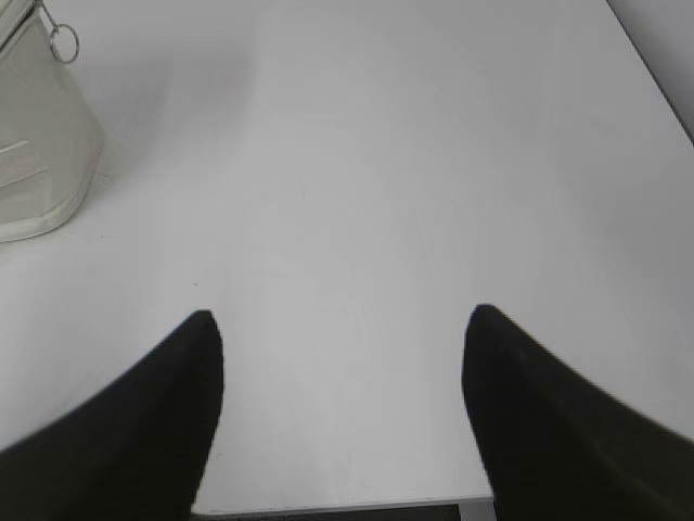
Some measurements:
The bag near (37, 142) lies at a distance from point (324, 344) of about 26.1 centimeters.
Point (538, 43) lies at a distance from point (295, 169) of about 29.8 centimeters.
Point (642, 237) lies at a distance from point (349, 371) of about 25.3 centimeters.
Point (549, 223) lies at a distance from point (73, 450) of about 41.7 centimeters.
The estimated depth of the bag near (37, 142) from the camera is 40.0 centimeters.
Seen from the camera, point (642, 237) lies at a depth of 42.0 centimeters.
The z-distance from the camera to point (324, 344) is 38.7 centimeters.
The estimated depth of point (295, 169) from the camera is 48.6 centimeters.
